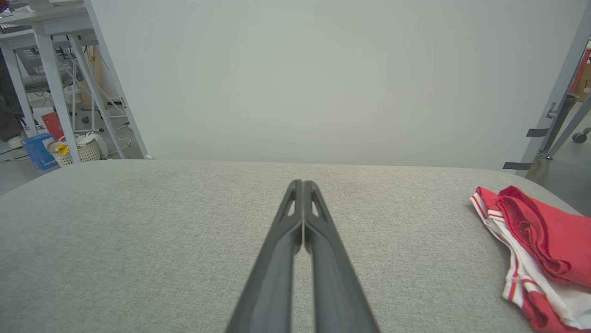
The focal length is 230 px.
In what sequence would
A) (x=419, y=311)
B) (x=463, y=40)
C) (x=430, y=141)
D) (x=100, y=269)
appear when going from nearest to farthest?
(x=419, y=311)
(x=100, y=269)
(x=463, y=40)
(x=430, y=141)

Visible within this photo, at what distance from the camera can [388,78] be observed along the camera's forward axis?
0.503 metres

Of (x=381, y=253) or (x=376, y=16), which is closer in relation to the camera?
(x=381, y=253)

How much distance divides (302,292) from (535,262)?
0.231m

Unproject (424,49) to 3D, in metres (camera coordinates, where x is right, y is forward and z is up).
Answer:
(0.272, 0.468, 0.241)

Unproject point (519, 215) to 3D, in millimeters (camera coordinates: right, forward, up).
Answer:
(254, 247, -57)

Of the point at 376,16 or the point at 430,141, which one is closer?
the point at 376,16

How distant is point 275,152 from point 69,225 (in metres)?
0.434

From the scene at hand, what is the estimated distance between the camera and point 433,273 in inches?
8.72

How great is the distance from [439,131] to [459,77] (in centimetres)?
12.2

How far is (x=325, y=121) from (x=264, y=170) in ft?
0.758

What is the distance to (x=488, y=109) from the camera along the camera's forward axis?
19.80 inches

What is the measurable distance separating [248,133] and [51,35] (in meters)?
0.920

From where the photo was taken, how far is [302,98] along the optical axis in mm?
553

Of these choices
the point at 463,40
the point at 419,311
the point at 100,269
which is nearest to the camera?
the point at 419,311

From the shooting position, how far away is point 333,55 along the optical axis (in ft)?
1.636

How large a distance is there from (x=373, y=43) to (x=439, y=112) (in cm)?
22.1

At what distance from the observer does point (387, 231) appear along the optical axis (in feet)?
0.892

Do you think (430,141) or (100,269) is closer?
(100,269)

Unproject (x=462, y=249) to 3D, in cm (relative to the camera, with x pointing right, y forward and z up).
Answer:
(18.5, 24.5, -9.3)

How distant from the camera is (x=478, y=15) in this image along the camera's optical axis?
0.427m

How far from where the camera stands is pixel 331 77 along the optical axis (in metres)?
0.520

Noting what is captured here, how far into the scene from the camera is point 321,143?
598 mm
